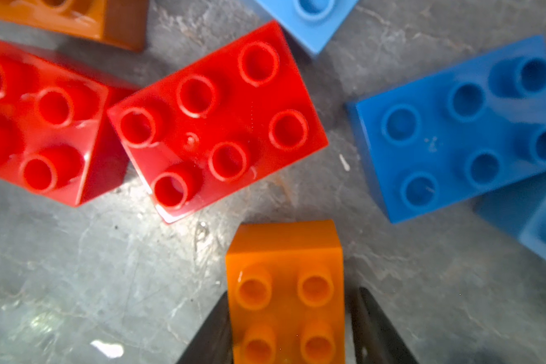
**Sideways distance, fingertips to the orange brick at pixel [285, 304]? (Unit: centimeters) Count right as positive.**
-0.4

